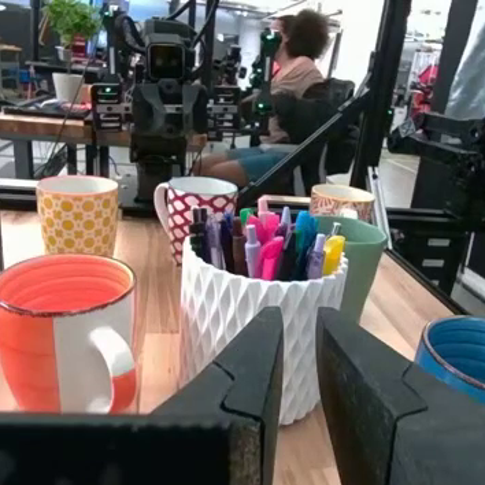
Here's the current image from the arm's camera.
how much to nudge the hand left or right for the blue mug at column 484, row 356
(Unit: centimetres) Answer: From here, 14 centimetres right.
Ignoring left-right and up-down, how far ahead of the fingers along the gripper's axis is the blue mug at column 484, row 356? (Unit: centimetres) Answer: 16 centimetres more.
